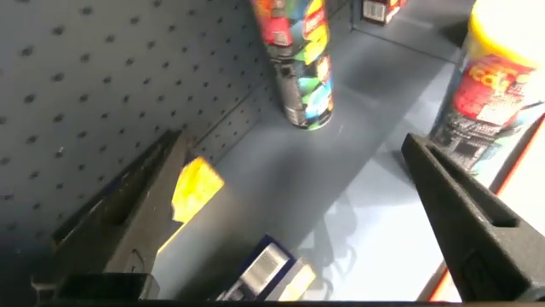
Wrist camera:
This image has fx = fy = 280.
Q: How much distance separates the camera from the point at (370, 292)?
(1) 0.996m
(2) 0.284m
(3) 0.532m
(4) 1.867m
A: (2)
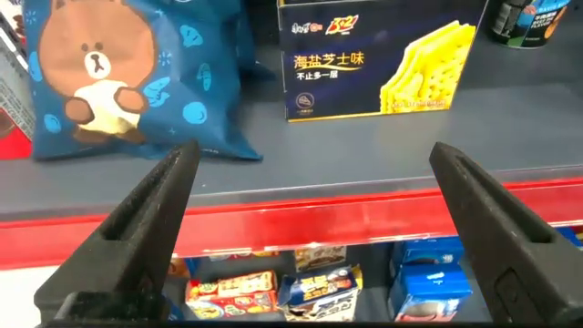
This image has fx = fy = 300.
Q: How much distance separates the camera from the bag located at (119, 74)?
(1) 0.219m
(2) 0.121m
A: (1)
